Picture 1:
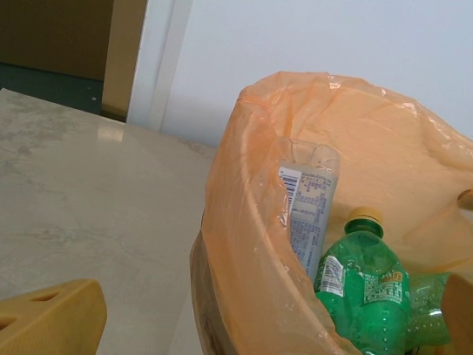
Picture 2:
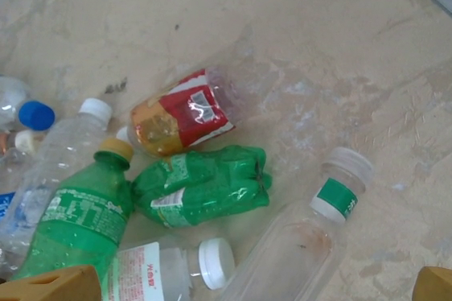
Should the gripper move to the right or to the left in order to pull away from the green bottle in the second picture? right
